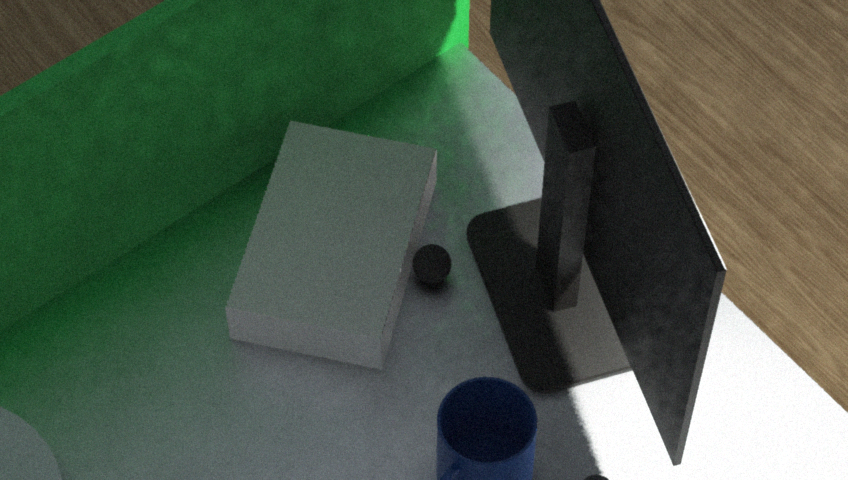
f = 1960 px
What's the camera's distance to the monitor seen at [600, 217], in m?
1.80
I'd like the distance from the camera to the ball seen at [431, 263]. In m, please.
1.97
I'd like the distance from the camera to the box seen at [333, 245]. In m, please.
1.96
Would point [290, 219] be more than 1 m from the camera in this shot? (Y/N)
Y
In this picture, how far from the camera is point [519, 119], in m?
2.12
